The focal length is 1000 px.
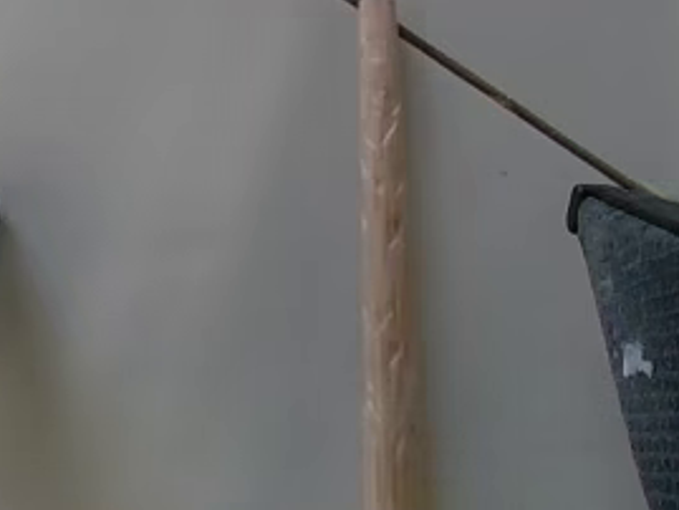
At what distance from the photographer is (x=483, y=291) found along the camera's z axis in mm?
117

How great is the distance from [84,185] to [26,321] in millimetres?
16

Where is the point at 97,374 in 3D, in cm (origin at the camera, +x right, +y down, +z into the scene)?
(-2.6, 1.3, 10.5)

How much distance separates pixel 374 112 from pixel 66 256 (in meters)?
0.039

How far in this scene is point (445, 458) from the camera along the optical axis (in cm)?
11.2

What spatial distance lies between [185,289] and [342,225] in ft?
0.064

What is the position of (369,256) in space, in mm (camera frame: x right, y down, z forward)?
(3, 0, 114)

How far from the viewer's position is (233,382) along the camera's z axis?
0.110 m

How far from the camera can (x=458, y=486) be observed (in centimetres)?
11.2

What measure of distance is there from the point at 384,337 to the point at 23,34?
53 mm

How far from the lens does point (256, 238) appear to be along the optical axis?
0.113m

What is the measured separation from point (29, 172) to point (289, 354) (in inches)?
1.38

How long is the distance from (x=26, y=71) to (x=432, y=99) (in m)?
0.048

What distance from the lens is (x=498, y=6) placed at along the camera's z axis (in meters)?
0.124

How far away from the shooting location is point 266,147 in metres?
0.116

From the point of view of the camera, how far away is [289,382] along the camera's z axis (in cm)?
11.1

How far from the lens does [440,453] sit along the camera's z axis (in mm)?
112

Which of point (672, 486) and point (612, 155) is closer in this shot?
point (672, 486)

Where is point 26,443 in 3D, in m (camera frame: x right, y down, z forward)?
(-0.032, 0.020, 0.103)
